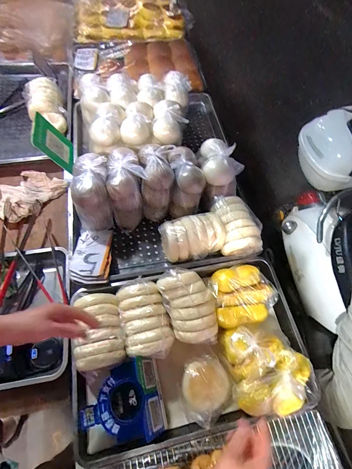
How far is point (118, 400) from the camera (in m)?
0.472
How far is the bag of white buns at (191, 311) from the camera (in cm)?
65.5
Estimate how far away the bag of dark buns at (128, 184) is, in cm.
76.4
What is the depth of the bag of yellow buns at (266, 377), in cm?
58.6
